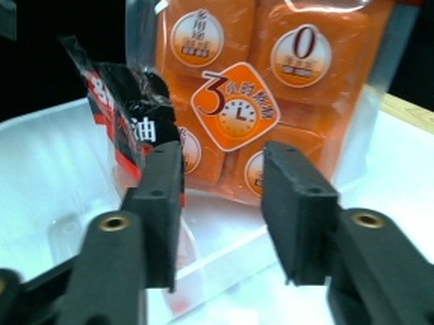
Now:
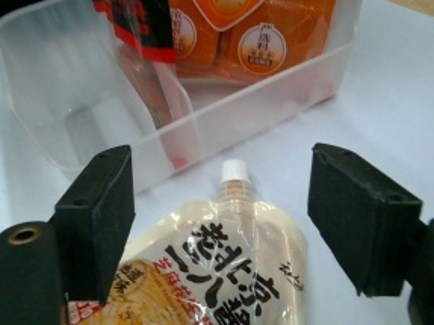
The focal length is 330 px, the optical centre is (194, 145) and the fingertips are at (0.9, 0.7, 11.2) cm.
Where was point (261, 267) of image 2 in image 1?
out of view
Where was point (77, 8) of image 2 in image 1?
[75, 117]
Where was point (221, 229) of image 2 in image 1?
out of view
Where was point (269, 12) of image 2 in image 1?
[279, 138]
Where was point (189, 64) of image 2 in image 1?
[192, 179]
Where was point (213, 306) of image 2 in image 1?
out of view
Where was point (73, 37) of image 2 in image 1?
[68, 143]
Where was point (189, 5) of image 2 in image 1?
[195, 123]
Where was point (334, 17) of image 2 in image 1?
[345, 146]
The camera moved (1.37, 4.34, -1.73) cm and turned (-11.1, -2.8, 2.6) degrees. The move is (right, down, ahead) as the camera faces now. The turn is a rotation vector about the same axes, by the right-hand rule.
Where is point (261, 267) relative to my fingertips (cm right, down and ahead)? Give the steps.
In image 1: out of view, so can't triangulate
Depth by eye ≈ 16.9 cm
Right of the camera = (x - centre x) × depth / focal length = (261 - 194) × 16.9 / 330 = 3.4 cm
Down from the camera = (y - centre y) × depth / focal length = (267 - 145) × 16.9 / 330 = 6.2 cm
Offset = (right, down, depth) - fingertips = (3.4, 6.2, 16.9) - (0.9, 0.7, 11.2) = (2.5, 5.5, 5.7) cm
Between the fingers? no
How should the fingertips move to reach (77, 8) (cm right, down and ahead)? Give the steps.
In image 1: (75, 117)
Lens distortion: small
With the camera's turn undone = (75, 117) rotated by (11.1, 2.8, -2.6) degrees = (87, 57)
Parallax in y = 57 - 8 = 49 px
Pixels from centre = 57 - 145 = -88 px
Depth = (focal length × move down - pixels from centre × move ahead) / parallax = (330 × 4.34 - (-88) × (-1.73)) / 49 = (1432.2 - 152.24) / 49 = 1279.96 / 49 = 26.1 cm
Right of the camera = (x - centre x) × depth / focal length = (77 - 194) × 26.1 / 330 = -9.3 cm
Down from the camera = (y - centre y) × depth / focal length = (8 - 145) × 26.1 / 330 = -10.8 cm
Offset = (right, down, depth) - fingertips = (-9.3, -10.8, 26.1) - (0.9, 0.7, 11.2) = (-10.2, -11.5, 14.9) cm
Between the fingers? no
